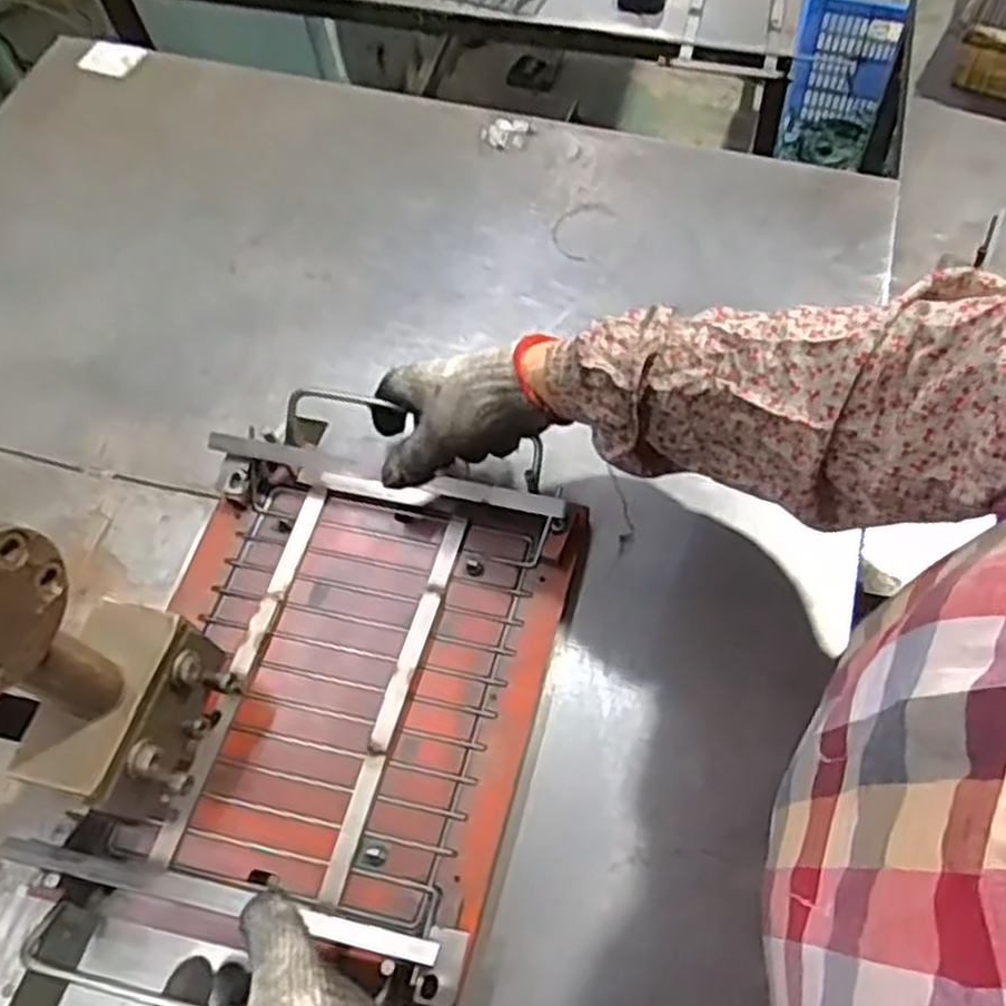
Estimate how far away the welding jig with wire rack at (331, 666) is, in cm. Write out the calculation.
Opposite edges: (362, 397), (181, 931)
Physical size ~ 33.2 cm
Apparent size = sqrt((362 - 181)**2 + (931 - 397)**2) = 564 px
Focal length ~ 850 px
Depth = focal length * physical size / apparent size = 850 * 33.2 / 564 = 50.0 cm
